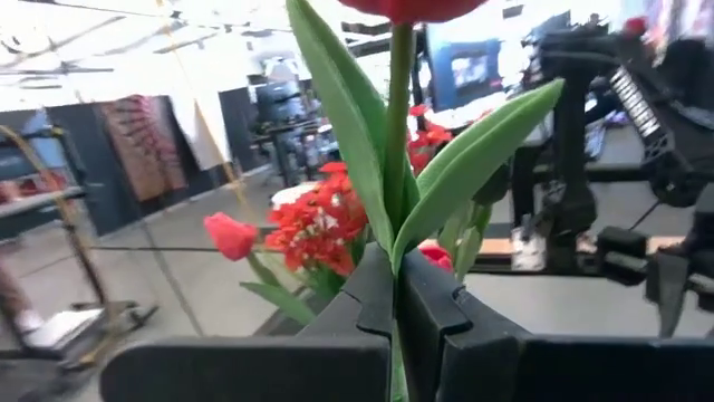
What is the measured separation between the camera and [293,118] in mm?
4007

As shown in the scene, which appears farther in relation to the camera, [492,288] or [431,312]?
[492,288]

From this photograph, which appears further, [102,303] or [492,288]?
[102,303]

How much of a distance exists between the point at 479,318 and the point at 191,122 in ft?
19.13

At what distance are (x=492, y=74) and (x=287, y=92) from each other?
2.85 meters

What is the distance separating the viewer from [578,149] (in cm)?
56.6

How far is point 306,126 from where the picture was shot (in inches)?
157.92

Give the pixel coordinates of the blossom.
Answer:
[407,10]

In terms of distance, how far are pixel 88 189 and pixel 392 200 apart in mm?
2784

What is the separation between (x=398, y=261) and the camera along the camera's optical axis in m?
0.09

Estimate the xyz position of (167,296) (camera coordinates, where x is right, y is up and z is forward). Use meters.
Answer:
(-1.647, -0.786, 3.077)

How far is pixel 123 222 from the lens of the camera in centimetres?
453.3

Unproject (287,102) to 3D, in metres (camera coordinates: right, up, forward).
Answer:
(-0.799, 1.126, 3.966)

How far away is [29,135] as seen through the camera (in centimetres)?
205.5

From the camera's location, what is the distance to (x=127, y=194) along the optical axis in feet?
14.93

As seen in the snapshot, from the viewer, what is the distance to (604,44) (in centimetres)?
44.9

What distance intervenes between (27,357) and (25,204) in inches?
43.86

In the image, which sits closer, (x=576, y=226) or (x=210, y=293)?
(x=576, y=226)
